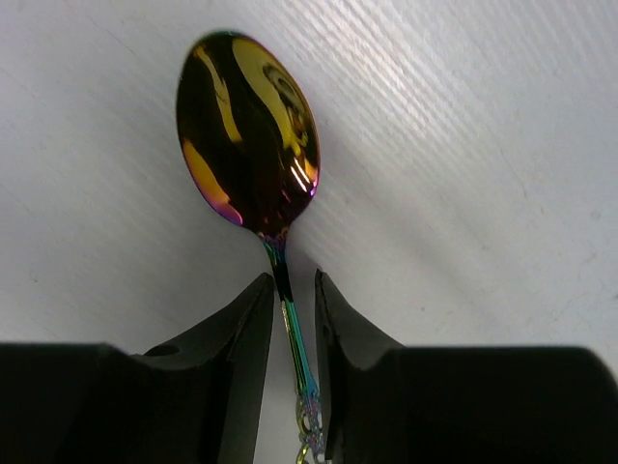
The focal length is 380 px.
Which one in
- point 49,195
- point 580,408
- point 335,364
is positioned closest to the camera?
point 580,408

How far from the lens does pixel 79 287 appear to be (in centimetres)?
14.3

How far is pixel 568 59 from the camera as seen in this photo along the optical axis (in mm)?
120

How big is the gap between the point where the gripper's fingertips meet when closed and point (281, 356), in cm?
3.5

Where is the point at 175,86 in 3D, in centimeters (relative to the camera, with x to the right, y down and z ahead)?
(-4.2, -4.8, 11.9)

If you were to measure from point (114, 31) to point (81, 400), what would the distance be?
11.6 cm

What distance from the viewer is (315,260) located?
0.469 feet

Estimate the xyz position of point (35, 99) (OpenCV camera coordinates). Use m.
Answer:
(-0.087, -0.044, 0.118)

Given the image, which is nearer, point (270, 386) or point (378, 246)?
point (378, 246)

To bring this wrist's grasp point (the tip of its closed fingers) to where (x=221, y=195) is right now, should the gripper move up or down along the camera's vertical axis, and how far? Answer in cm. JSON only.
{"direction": "up", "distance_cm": 3.0}

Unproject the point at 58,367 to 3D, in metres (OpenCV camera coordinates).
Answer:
(-0.022, 0.011, 0.033)

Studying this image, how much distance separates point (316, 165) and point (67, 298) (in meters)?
0.109

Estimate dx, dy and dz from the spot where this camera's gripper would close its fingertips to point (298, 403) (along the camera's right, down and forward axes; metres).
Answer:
(0.002, 0.056, 0.016)

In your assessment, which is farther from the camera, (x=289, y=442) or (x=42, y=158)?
(x=289, y=442)

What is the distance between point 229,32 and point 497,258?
12.2 cm

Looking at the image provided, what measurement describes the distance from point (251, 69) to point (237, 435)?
95 millimetres

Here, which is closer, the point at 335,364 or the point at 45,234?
the point at 335,364

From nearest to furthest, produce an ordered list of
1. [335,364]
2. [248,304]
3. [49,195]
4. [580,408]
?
[580,408] → [335,364] → [248,304] → [49,195]

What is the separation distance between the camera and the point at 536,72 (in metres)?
0.121

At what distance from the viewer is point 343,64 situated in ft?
0.388

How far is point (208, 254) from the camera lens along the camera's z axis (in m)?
0.140

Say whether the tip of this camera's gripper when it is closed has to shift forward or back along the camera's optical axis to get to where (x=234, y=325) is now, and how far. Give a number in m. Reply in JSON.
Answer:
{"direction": "back", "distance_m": 0.058}

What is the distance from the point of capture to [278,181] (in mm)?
116

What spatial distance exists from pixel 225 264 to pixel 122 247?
0.125ft

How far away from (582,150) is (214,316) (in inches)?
5.31

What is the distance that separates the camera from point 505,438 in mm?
29

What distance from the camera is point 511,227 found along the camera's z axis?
14.1 cm
